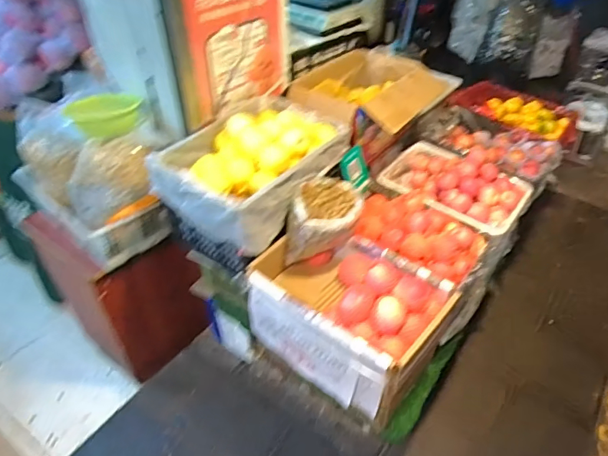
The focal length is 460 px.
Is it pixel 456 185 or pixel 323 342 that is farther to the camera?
pixel 456 185

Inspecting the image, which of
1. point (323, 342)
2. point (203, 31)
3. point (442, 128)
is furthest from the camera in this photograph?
point (442, 128)

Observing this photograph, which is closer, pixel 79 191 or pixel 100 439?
pixel 79 191

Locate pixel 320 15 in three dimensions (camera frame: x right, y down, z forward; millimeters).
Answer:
(63, -754, 1646)

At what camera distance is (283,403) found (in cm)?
151.9

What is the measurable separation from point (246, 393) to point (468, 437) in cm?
75.0

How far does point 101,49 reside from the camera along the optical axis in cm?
137.2

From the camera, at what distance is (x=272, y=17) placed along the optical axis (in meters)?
1.418

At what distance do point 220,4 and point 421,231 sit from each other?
83.3 cm

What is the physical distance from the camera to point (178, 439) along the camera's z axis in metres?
1.469

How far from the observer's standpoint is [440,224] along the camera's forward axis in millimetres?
1372

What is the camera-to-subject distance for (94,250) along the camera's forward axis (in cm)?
126.4

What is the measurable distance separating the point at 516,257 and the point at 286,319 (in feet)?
4.362

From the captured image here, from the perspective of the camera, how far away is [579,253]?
6.711ft

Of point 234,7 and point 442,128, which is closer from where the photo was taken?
point 234,7

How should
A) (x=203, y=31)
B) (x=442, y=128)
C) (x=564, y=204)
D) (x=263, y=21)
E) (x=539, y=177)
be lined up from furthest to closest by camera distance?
(x=564, y=204) → (x=442, y=128) → (x=539, y=177) → (x=263, y=21) → (x=203, y=31)

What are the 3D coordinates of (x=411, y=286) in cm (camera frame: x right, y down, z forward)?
(26.4, 14.2, 110.7)

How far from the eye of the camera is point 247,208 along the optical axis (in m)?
1.091

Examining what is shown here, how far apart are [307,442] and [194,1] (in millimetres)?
1285

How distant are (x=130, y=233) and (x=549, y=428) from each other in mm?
1444

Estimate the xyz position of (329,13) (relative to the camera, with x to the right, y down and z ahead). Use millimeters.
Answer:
(94, -761, 1645)

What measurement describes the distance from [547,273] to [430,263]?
96.2 centimetres

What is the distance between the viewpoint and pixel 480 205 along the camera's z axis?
1419 millimetres
